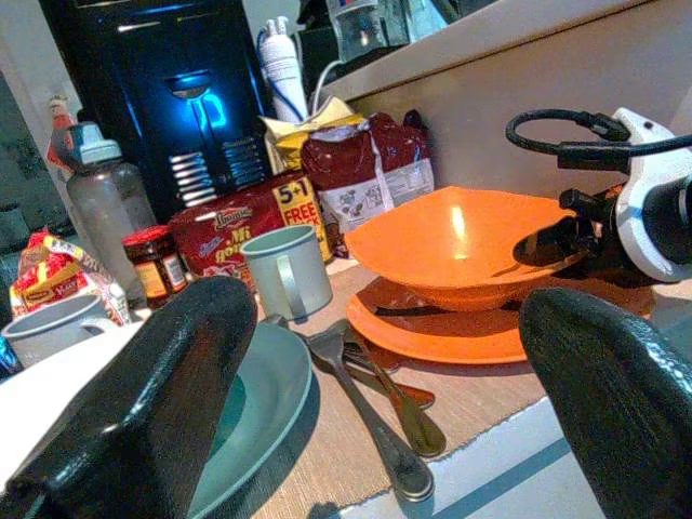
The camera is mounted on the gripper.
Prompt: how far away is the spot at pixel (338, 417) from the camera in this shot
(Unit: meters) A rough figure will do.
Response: Somewhere near 0.28 m.

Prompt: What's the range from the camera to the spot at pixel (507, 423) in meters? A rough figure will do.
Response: Maybe 0.25 m.

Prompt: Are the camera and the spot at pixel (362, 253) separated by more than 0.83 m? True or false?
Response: False.

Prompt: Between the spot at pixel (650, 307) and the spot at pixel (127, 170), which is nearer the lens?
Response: The spot at pixel (650, 307) sits closer.

